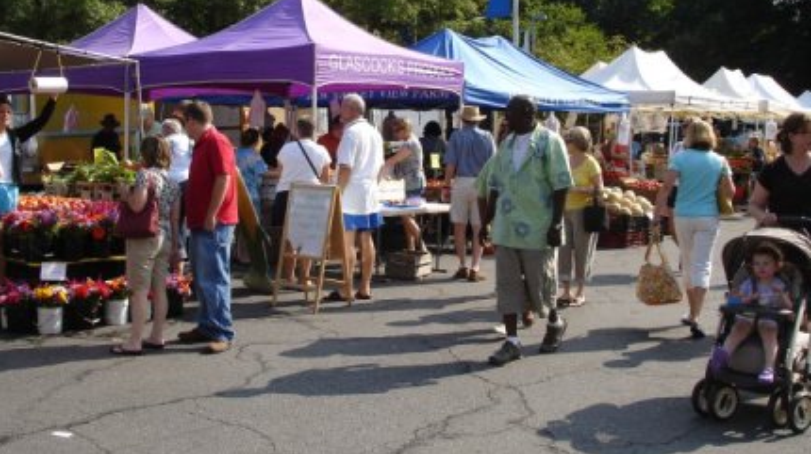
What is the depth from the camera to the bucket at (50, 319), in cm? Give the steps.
Opposite edges: (50, 306), (50, 336)
Actual size across the line of sight ≈ 23.5 cm
Apparent size = 336 − 306 = 30 px
Focal length ≈ 980 px
Distance = focal length × actual size / apparent size = 980 × 23.5 / 30 = 767.7 cm
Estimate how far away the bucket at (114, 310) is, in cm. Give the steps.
Opposite edges: (116, 298), (116, 326)
Actual size across the line of sight ≈ 23.0 cm
Apparent size = 326 − 298 = 28 px
Distance = focal length × actual size / apparent size = 980 × 23.0 / 28 = 805.0 cm
